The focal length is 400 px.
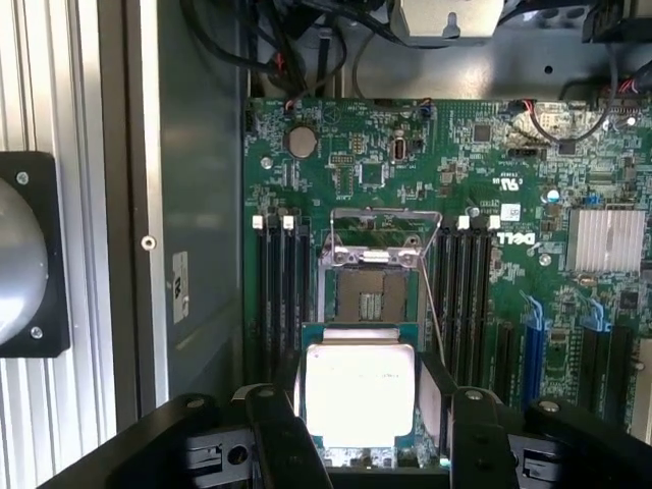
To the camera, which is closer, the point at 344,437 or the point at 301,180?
the point at 344,437

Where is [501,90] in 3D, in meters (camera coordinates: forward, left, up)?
(0.278, -0.123, 0.111)

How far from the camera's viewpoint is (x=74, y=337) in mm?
319

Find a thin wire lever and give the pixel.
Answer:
(430, 295)

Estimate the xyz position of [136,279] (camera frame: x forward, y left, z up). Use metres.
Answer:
(0.133, 0.063, -0.010)

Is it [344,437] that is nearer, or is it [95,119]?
[344,437]

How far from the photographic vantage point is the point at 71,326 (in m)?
0.318

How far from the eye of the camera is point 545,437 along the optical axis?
0.307ft

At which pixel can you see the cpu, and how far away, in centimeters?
[359,391], 14.0 centimeters

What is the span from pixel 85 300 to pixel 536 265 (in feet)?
1.119

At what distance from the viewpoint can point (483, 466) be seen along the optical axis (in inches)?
2.95

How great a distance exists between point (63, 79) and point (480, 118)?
30.3cm

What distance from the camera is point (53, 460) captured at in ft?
1.091

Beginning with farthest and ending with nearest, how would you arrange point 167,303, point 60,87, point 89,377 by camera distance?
point 89,377, point 60,87, point 167,303

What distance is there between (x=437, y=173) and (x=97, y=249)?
10.33 inches

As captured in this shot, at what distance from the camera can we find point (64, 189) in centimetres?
30.6

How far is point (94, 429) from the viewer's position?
0.329m

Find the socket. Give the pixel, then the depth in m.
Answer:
[372, 295], 0.276 m

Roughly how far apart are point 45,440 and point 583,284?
17.24 inches

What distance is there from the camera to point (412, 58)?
27.7cm

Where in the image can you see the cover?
(386, 216)

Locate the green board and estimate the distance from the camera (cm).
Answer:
[336,153], 27.3 cm
